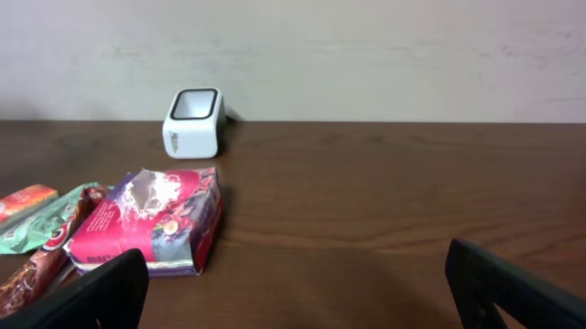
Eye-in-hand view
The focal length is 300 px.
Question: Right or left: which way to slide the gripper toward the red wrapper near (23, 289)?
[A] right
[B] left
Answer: B

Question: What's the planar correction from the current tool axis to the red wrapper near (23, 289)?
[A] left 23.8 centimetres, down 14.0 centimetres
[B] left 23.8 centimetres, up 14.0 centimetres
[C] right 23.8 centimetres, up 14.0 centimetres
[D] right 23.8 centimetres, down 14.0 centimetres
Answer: A

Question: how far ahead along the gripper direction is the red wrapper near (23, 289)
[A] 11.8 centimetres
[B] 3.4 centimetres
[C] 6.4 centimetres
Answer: A

